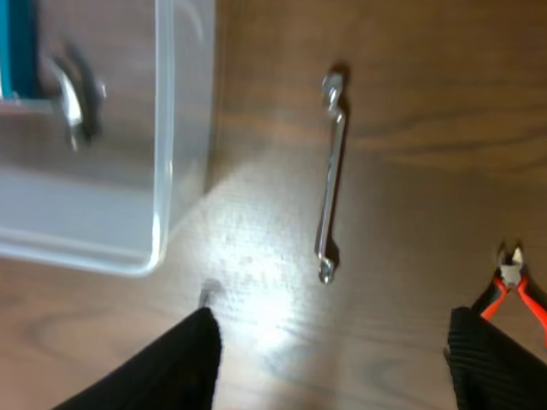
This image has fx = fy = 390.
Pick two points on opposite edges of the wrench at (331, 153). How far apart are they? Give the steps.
Actual size ~ 16.9 cm
Opposite edges: (326, 283), (335, 73)
Size in pixels = sqrt((335 - 326)**2 + (283 - 73)**2) = 210 px
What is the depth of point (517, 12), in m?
0.260
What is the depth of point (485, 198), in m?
0.301
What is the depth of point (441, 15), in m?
0.264
